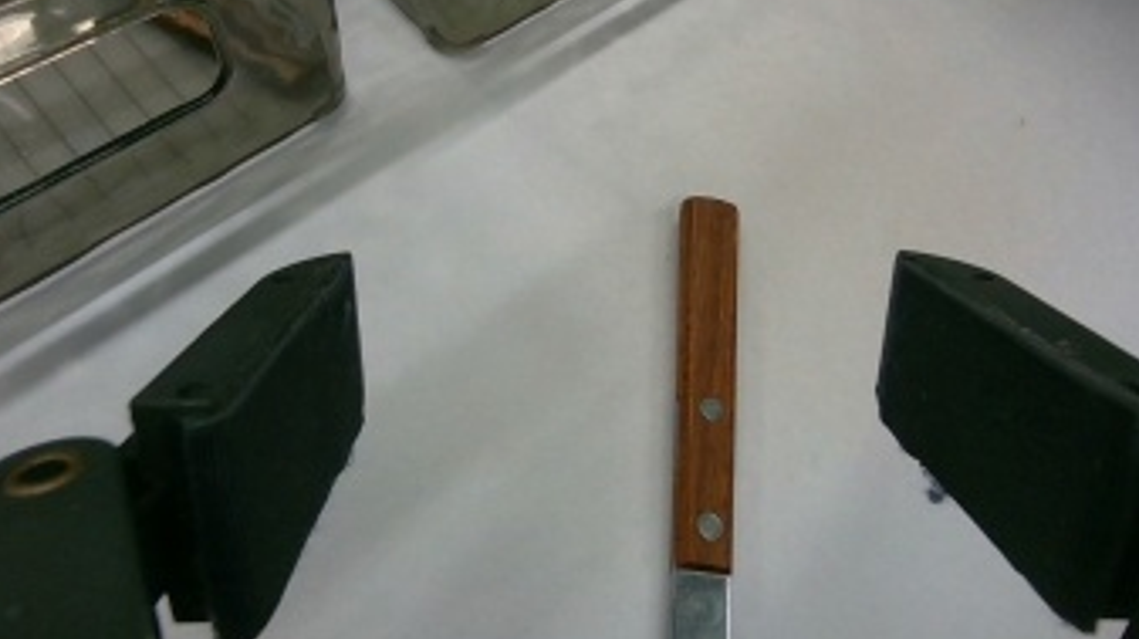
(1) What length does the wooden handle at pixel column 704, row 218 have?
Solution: Around 9.5 cm
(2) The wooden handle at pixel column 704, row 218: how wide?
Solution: Around 1.4 cm
